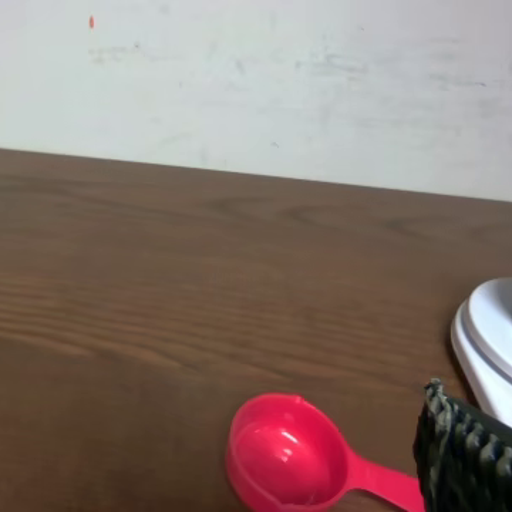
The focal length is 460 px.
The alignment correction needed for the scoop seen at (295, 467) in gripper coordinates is 5cm right and 14cm down.
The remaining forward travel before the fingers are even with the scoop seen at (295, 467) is 10cm.
